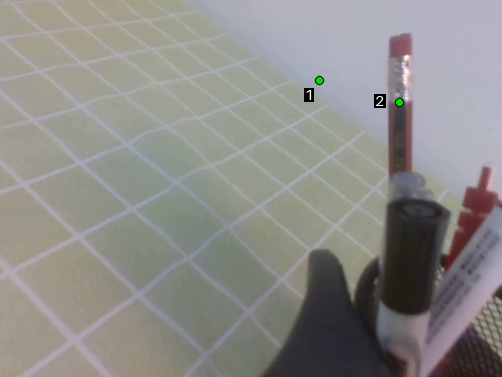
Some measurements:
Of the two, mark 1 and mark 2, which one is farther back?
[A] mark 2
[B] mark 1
[B] mark 1
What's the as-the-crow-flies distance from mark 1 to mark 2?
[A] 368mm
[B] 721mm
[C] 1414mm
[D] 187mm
[A] 368mm
